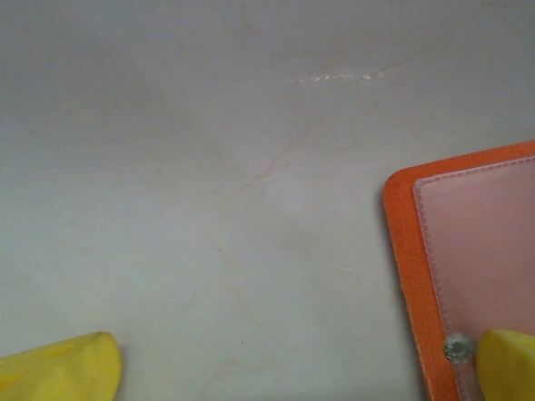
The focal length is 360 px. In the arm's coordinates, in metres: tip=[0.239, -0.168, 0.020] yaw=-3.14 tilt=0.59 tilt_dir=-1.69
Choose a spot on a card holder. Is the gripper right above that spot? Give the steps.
Card holder: at (490, 263)
Where the gripper would land: (295, 343)
Gap right in the picture ≈ 0.058 m
Gap up in the picture ≈ 0.022 m
Picture right, in the arm's axes = (cos(yaw), sin(yaw)) = (cos(-3.14), sin(-3.14)) = (-1.000, -0.002)
Picture up, in the arm's axes = (-sin(yaw), cos(yaw)) = (0.002, -1.000)
Move = gap right · picture right + gap up · picture up = 0.058 · (-1.000, -0.002) + 0.022 · (0.002, -1.000) = (-0.058, -0.022) m
Target = tip + move = (0.239, -0.168) + (-0.058, -0.022) = (0.181, -0.190) m
Distance to move = √((-0.058)² + (-0.022)²) = 0.062 m
Lined up (within 0.02 m)? 0.062 ≥ 0.02, so no
